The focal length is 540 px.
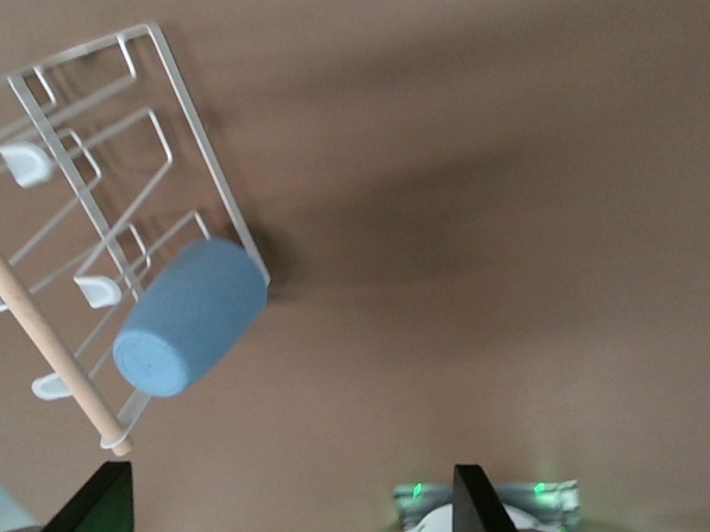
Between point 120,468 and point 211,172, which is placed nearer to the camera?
point 120,468

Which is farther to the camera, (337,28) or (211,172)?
(211,172)

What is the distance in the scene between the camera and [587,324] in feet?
1.453

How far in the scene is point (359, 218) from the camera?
1.388 ft

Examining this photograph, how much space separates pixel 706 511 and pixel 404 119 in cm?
49.1

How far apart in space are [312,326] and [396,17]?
26.6cm

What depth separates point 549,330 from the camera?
0.452 m

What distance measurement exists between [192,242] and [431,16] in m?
0.260

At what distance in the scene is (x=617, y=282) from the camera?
418mm

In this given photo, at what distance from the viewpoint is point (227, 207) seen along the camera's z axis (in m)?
0.436

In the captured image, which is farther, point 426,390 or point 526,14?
point 426,390

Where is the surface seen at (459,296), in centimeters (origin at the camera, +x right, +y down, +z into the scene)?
(8.5, 2.5, 44.8)

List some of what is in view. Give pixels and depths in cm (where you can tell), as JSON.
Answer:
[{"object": "light-blue cup", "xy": [189, 316], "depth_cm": 34.6}, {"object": "wire rack", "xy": [88, 193]}]

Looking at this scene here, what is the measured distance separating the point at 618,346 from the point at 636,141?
0.176 m

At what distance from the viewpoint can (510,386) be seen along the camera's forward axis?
1.613ft

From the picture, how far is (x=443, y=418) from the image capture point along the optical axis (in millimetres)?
528

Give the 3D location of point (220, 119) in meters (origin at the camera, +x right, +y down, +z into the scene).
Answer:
(-0.100, -0.108, 0.395)

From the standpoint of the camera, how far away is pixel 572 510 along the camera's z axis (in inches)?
22.58
